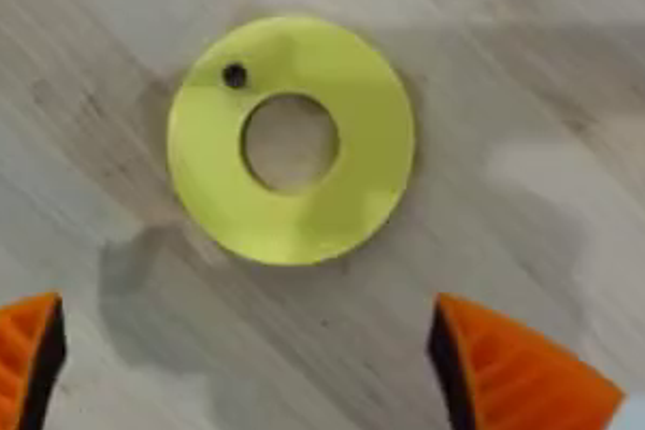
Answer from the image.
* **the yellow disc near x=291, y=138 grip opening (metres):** 0.088
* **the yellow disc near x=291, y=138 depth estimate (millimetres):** 295
